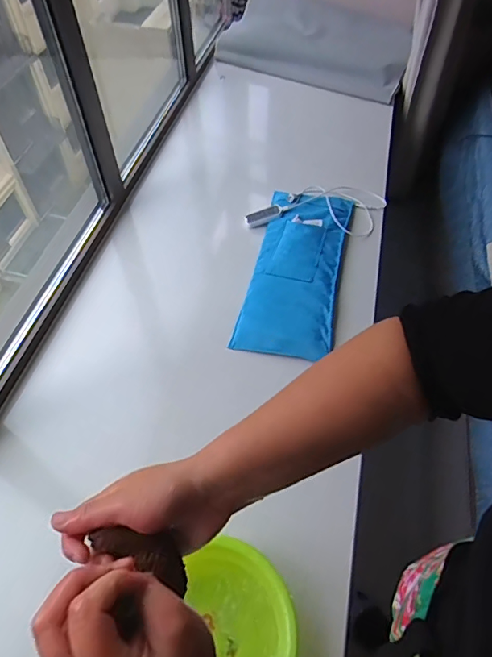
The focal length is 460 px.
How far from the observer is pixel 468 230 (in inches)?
68.64

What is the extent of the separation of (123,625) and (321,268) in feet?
3.770

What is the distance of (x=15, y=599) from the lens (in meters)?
1.160

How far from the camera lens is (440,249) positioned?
1.770 metres

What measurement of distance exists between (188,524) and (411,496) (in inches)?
41.40

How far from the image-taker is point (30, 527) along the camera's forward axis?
1254mm

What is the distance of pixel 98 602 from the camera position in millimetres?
281

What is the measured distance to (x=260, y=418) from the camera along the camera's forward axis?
38.7cm

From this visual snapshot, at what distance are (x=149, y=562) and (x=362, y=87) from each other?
2175 mm

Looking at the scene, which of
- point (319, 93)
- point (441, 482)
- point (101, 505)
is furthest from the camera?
point (319, 93)

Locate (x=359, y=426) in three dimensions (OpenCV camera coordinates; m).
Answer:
(0.093, 0.079, 0.377)

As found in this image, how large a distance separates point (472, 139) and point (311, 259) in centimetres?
122.9

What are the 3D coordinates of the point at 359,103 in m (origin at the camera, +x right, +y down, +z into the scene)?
(0.520, -1.029, 2.064)

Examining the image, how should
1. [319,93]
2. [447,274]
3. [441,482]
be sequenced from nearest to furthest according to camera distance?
[441,482] < [447,274] < [319,93]

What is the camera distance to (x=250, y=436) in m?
0.375

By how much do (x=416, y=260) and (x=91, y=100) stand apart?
4.135 feet

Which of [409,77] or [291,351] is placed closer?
[291,351]

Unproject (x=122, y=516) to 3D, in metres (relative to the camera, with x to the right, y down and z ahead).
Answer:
(-0.093, 0.143, 0.365)

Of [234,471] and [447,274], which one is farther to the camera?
[447,274]

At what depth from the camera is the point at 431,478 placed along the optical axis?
126.2 centimetres

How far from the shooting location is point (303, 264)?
1.338m

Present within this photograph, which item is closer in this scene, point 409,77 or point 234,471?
point 234,471

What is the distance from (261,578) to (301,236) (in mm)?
915
